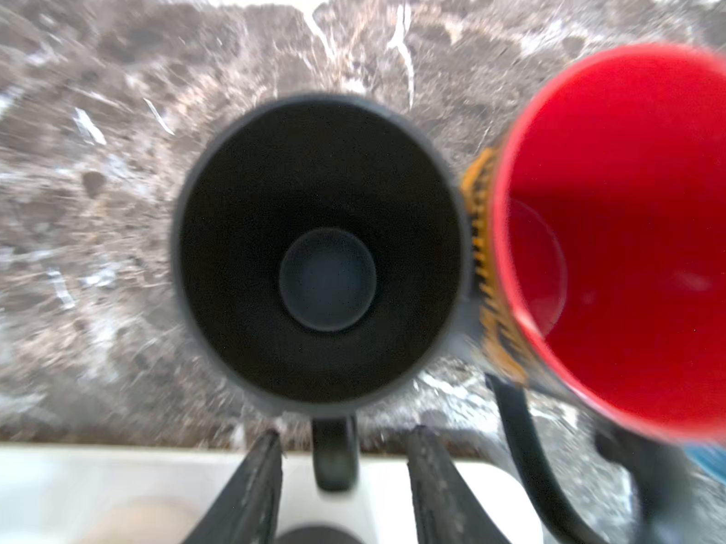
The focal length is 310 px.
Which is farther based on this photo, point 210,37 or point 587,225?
point 210,37

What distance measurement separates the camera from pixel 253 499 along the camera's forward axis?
66mm

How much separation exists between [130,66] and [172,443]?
0.727 feet

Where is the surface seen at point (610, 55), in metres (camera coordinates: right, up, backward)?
(0.070, 0.058, -0.092)

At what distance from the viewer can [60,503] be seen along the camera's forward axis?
0.16 m

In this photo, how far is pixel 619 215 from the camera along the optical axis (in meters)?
0.15

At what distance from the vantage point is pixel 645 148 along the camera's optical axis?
124mm

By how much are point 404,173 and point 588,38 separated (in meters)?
0.22

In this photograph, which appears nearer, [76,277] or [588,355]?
[588,355]

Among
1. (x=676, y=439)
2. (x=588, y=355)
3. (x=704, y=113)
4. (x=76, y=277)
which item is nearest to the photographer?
(x=676, y=439)

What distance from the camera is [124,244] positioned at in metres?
0.18

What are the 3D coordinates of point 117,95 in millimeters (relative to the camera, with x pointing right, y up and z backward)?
(-158, 106, -187)

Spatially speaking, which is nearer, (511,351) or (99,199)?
(511,351)

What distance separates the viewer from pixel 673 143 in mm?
117

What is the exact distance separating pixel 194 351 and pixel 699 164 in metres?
0.24

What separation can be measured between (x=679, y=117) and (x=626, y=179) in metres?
0.03

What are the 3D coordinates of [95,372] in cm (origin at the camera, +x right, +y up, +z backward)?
(-15.4, -5.4, -16.8)

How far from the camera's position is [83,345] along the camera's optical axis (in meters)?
0.17

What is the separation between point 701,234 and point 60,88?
0.34m

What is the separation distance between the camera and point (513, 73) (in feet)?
0.71

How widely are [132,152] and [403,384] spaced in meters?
0.21

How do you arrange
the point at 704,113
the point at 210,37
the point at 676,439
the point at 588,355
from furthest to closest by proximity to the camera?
the point at 210,37 → the point at 588,355 → the point at 704,113 → the point at 676,439

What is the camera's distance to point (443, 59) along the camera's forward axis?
21.2 cm
